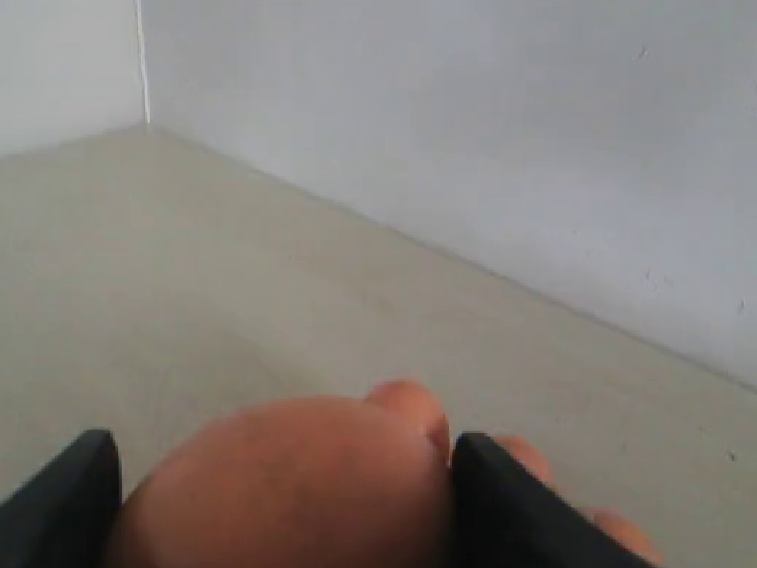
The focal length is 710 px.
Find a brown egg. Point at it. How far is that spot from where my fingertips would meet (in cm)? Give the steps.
Where the fingertips would meet: pixel (286, 480), depth ~ 12.0 cm
Brown egg: pixel (284, 542), depth ~ 8.5 cm
Ahead = object depth - fingertip depth = 8.5 - 12.0 = -3.5 cm
Right of the fingertips ~ 0.0 cm
Down from the fingertips ~ -0.2 cm
Straight-line distance = sqrt(ahead**2 + right**2 + down**2) = sqrt((-3.5)**2 + 0.0**2 + (-0.2)**2) = 3.5 cm
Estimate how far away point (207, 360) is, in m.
0.437
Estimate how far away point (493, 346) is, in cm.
45.7
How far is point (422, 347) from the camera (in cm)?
45.4
